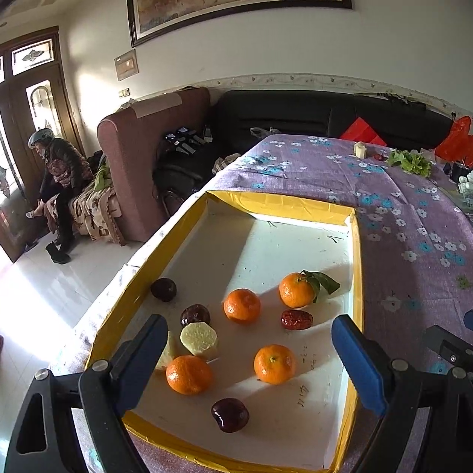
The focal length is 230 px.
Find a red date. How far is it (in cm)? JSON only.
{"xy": [296, 320], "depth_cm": 20.7}
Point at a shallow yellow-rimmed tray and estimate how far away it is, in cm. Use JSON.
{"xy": [282, 205], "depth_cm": 32.9}
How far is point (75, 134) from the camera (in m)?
2.066
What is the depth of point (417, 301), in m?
0.223
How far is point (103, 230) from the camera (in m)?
1.503
